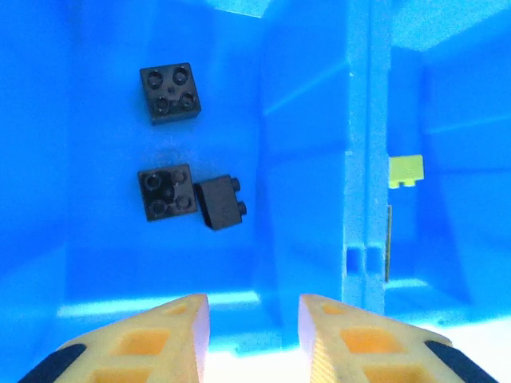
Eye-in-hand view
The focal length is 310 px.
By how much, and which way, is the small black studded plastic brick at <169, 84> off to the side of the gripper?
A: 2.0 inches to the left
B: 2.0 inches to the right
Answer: A: 2.0 inches to the left
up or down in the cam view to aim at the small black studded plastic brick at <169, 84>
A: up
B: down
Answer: A: up
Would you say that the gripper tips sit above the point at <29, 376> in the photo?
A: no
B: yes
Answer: B: yes
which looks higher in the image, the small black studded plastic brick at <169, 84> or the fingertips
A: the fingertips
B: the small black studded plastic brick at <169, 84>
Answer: B: the small black studded plastic brick at <169, 84>
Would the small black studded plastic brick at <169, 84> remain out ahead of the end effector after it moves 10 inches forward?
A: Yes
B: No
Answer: B: No
